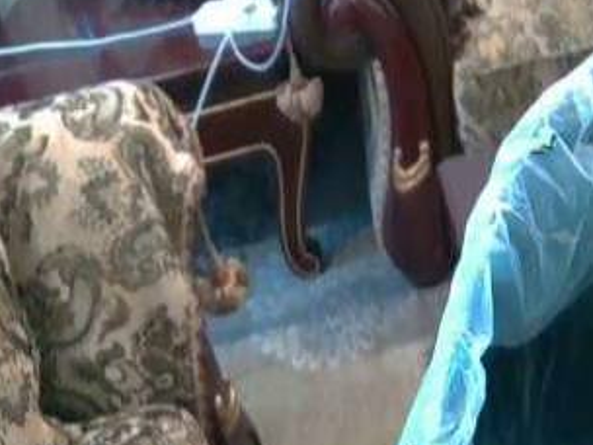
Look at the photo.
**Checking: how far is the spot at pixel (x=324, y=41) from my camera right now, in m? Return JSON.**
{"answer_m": 1.28}

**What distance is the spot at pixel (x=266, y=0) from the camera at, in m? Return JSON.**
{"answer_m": 1.37}

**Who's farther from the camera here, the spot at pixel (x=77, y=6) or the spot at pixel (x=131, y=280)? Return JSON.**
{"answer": "spot at pixel (x=77, y=6)"}

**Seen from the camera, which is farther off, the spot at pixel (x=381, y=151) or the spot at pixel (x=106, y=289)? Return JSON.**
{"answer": "spot at pixel (x=381, y=151)"}

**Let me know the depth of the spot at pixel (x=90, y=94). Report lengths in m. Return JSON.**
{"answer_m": 0.93}

